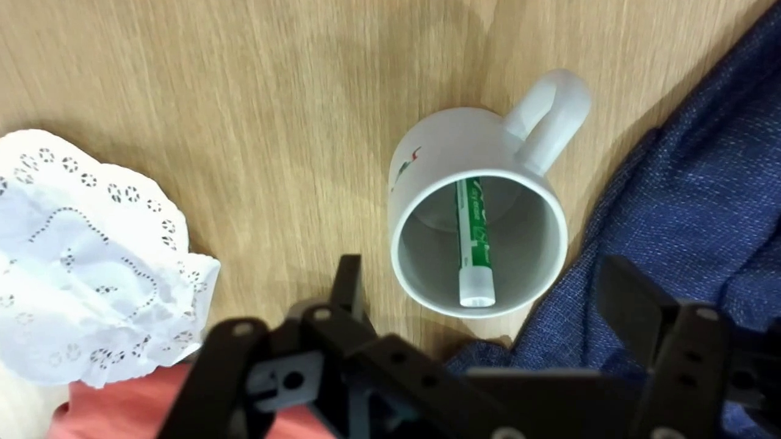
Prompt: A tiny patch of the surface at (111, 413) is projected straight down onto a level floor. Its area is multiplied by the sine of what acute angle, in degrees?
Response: 71

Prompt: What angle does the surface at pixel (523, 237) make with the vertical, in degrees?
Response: 4

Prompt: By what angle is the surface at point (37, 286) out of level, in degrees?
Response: 16

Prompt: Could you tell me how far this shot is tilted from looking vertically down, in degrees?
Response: 27

